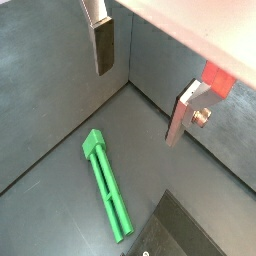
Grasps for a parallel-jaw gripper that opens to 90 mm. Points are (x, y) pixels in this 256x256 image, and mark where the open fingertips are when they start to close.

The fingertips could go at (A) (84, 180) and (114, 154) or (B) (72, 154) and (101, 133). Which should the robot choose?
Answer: A

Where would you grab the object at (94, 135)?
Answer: [[93, 193], [119, 176]]

